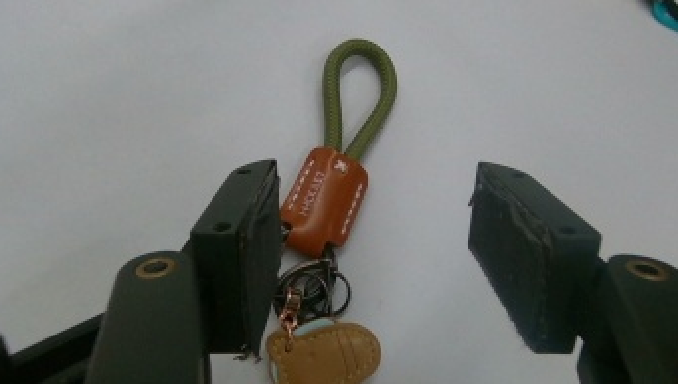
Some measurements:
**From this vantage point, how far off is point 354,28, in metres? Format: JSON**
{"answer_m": 0.209}

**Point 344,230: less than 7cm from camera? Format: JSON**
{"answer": false}

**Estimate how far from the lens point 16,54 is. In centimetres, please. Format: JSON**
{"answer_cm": 17.2}

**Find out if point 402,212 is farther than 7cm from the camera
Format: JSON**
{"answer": true}

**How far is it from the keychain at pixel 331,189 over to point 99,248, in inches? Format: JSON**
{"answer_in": 3.2}

